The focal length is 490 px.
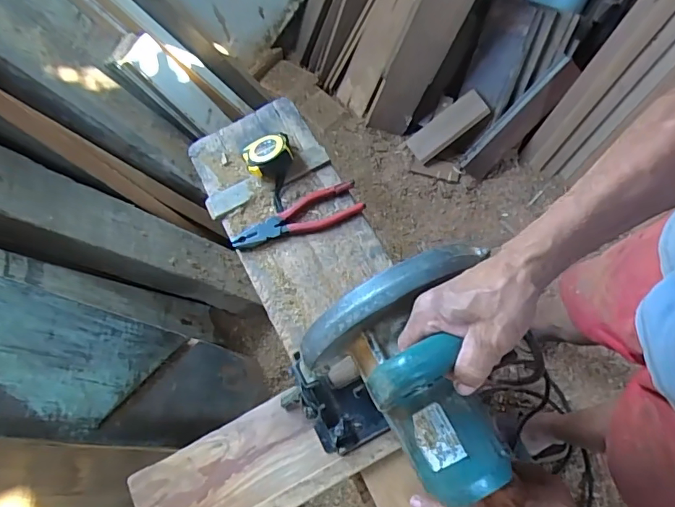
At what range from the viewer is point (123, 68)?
94.9 centimetres

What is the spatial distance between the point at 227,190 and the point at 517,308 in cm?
48.7

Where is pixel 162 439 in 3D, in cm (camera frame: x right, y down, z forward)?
(-28.3, 30.0, 79.1)

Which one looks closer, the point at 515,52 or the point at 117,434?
the point at 117,434

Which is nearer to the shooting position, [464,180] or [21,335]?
[21,335]

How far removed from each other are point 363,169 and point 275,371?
578 mm

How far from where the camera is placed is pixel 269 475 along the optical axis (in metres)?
0.558

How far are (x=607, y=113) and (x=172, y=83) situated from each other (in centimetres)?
100.8

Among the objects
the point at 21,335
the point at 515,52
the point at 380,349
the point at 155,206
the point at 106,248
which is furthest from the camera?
the point at 515,52

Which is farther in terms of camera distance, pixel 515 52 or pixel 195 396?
pixel 515 52

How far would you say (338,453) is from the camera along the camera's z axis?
1.824ft

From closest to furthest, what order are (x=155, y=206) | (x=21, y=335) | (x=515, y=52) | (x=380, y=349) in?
(x=380, y=349)
(x=21, y=335)
(x=155, y=206)
(x=515, y=52)

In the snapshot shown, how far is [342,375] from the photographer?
0.586m

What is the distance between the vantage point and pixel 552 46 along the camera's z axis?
3.988ft

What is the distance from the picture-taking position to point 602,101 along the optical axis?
1167mm

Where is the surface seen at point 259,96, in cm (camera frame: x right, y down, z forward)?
(-20.2, -40.7, 126.5)

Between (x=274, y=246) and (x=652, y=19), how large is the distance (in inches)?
36.63

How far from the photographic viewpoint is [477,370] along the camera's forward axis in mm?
381

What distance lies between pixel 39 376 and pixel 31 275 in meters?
0.216

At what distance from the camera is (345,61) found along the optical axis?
4.576 ft

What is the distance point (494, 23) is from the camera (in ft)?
4.045

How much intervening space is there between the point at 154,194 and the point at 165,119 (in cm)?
17.4

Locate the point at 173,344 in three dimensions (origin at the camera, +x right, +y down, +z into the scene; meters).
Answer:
(-0.282, 0.155, 0.840)
